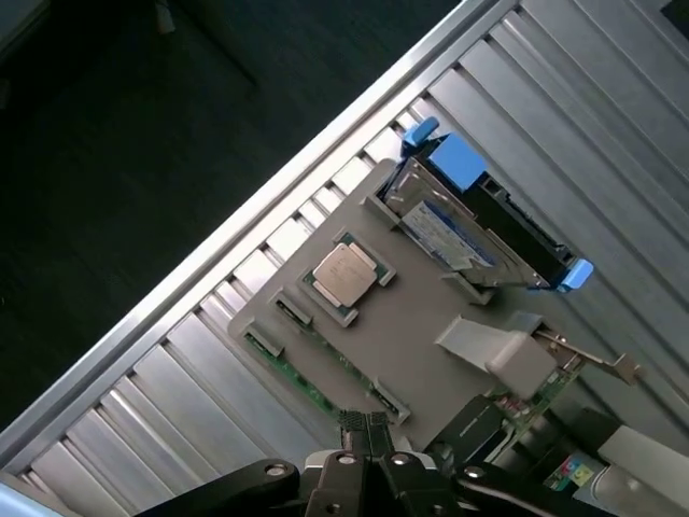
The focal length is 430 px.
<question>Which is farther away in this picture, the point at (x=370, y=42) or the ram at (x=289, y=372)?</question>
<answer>The more distant is the point at (x=370, y=42).</answer>
